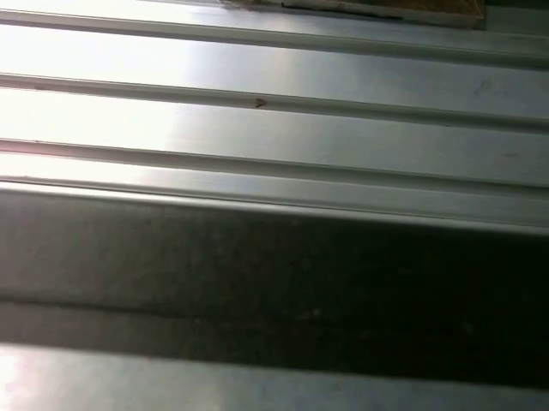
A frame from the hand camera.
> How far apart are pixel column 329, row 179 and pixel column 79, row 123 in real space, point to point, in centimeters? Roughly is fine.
Just about 15 centimeters.
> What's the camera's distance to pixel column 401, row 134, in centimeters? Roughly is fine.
It's roughly 20 centimeters from the lens.
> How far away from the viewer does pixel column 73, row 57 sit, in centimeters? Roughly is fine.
Around 20 centimeters.
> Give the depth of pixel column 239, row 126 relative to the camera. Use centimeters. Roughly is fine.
About 20 centimeters.
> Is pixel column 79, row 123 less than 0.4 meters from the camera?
Yep
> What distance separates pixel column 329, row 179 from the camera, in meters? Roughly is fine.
Looks like 0.19 meters.
